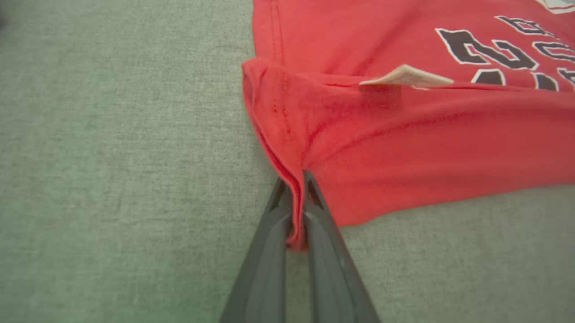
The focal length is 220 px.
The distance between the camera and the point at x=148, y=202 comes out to 88 millimeters.
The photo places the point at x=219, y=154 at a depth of 99 millimeters.
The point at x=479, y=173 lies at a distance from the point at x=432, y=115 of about 41 millimeters.
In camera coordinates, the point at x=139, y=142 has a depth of 96 millimeters.
